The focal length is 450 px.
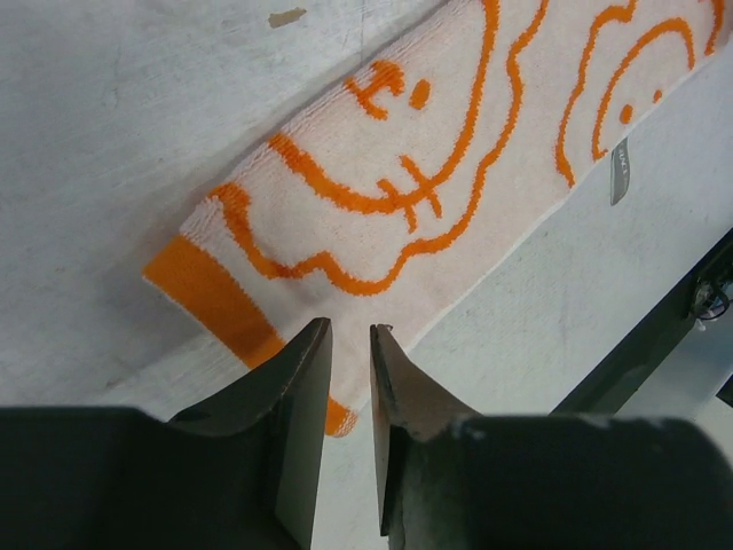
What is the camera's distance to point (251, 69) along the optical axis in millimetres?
128

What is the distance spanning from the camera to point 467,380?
0.902 ft

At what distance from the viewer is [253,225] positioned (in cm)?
14.3

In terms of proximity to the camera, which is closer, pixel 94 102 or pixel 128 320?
pixel 94 102

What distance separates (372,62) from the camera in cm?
15.0

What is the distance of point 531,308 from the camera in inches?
11.41

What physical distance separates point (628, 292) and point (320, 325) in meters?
0.346

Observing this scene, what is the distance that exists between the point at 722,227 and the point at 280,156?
0.537m

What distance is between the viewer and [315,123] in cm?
14.5

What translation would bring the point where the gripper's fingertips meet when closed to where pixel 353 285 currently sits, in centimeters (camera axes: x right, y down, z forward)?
(0.1, -1.5, 2.9)

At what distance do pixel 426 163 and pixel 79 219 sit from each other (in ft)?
0.396

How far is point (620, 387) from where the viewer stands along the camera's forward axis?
0.484 meters

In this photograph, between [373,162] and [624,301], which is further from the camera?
[624,301]

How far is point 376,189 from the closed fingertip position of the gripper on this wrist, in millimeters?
55

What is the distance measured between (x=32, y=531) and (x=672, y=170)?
41.8cm

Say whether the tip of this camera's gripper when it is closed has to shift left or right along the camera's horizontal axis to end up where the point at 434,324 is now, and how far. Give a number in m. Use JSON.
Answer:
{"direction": "right", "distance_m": 0.040}

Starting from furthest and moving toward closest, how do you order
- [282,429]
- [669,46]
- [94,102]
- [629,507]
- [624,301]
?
[624,301], [669,46], [94,102], [282,429], [629,507]

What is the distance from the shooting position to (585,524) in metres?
0.029

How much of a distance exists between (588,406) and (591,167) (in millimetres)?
283

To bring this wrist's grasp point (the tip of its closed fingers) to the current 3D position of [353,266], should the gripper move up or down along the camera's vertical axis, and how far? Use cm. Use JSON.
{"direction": "up", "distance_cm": 2.2}

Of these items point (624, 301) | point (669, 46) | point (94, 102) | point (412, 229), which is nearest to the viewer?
point (94, 102)

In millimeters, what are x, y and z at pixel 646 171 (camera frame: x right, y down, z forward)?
(199, -77, 314)

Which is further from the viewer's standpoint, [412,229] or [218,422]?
[412,229]

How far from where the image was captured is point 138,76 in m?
0.112

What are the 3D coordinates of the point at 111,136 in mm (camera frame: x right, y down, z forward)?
(-64, -37, 114)

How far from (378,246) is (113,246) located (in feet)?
0.303

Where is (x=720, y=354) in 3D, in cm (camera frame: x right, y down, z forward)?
(62.6, 13.0, 78.1)
